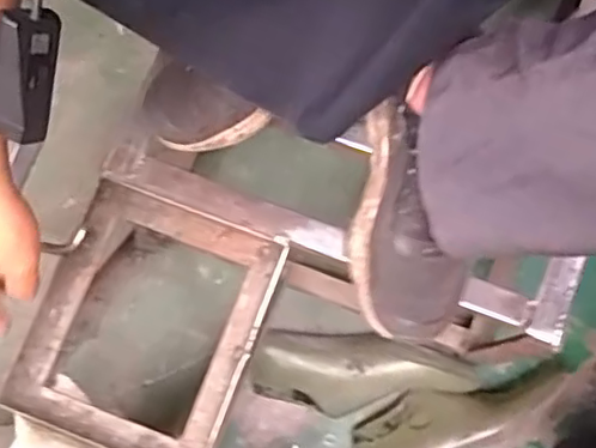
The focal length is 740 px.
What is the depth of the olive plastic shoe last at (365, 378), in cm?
87.4
